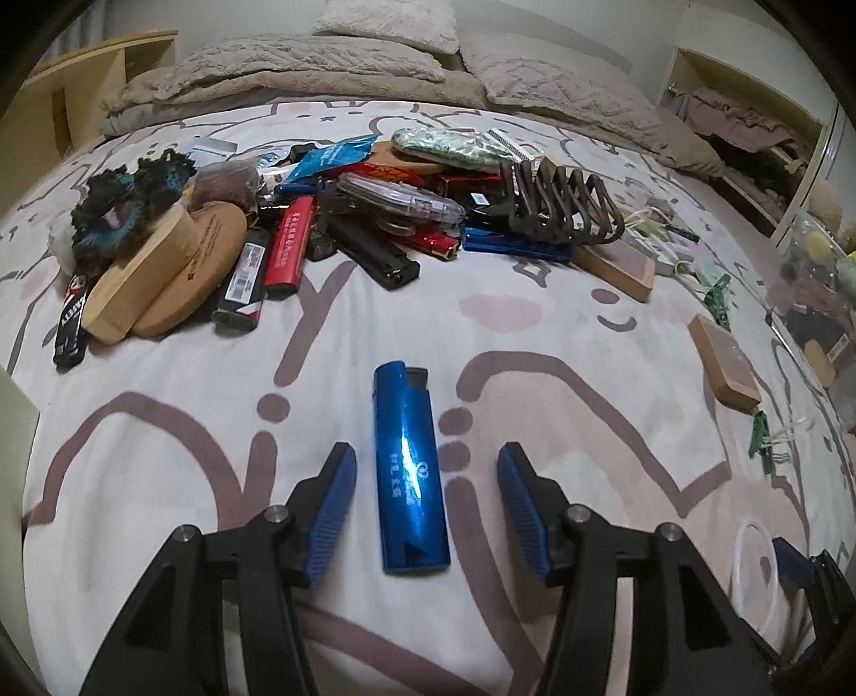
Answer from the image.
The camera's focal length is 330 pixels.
> Would the lens need a longer focus distance for the red lighter @ [283, 274] than for the blue lighter @ [414, 539]?
yes
> If the true camera distance of the red lighter @ [283, 274] were mistakenly recorded as the distance of the blue lighter @ [414, 539], would the recorded value for the blue lighter @ [414, 539] be too low or too high?
too high
> Filling the blank in 'the red lighter @ [283, 274] is to the ___ of the blue lighter @ [414, 539]', which word makes it false, right or left?
right
> If the blue lighter @ [414, 539] is handed over to where the red lighter @ [283, 274] sits, which way does it travel in the image, right or left?
left
